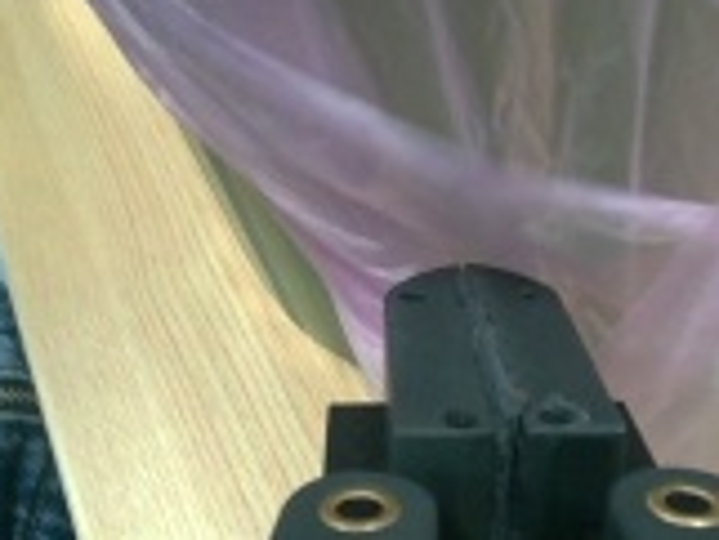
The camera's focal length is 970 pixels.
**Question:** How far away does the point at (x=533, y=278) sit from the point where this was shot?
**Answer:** 13.1 cm

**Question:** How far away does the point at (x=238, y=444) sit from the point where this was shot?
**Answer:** 20.5 cm

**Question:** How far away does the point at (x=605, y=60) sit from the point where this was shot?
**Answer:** 13.1 cm

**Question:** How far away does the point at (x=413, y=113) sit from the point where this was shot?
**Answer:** 13.3 cm

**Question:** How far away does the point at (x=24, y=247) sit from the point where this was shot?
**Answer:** 25.8 cm

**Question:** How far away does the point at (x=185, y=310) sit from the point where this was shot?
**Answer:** 23.3 cm

